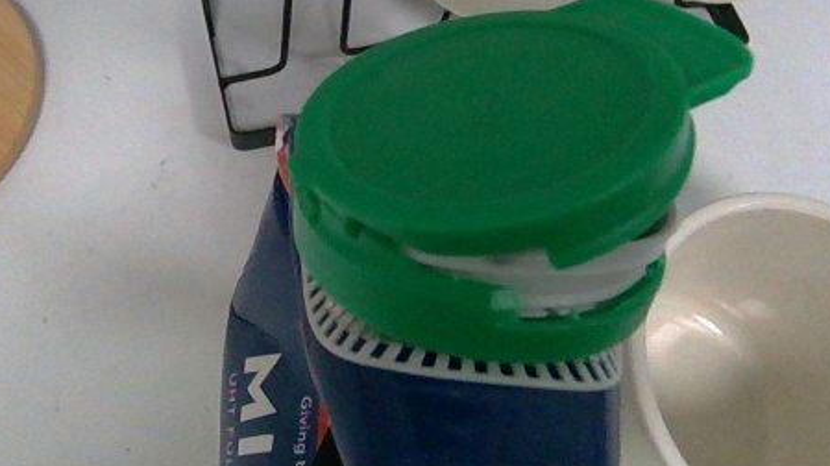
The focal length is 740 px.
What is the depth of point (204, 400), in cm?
24.9
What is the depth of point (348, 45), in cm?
30.5
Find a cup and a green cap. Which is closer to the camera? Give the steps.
Cup: at (773, 413), depth ≈ 24.4 cm
Green cap: at (527, 128), depth ≈ 6.5 cm
Comparison: 6.5 < 24.4
Closer to the camera: green cap
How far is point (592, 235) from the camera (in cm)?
5.9
